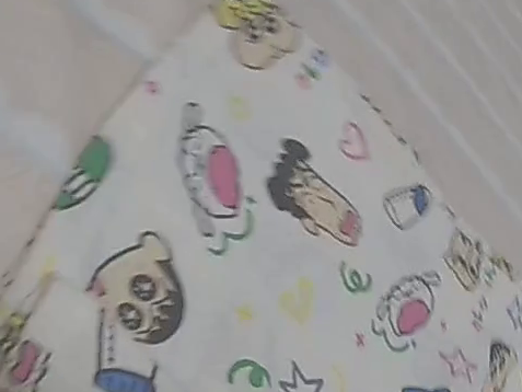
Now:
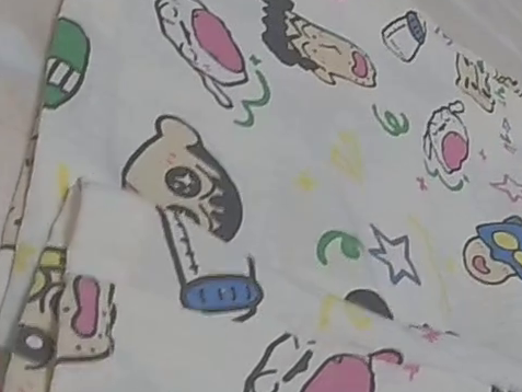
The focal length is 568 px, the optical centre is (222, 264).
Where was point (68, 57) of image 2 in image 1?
[89, 170]
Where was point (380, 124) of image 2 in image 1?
[342, 279]
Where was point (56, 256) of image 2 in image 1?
[19, 320]
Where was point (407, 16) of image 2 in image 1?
[415, 189]
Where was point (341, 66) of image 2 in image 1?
[330, 220]
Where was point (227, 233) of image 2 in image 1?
[157, 338]
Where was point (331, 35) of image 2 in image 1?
[332, 191]
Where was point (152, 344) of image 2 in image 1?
out of view
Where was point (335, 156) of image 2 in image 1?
[285, 298]
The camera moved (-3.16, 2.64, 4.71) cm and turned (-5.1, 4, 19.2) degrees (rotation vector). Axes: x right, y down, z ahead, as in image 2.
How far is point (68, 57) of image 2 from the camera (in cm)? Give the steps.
Match in image 1: (89, 170)
Lens distortion: too large to triangulate
Estimated depth ≈ 15.4 cm
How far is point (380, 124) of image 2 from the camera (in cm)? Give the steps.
Match in image 1: (342, 279)
Lens distortion: too large to triangulate
Estimated depth ≈ 23.3 cm
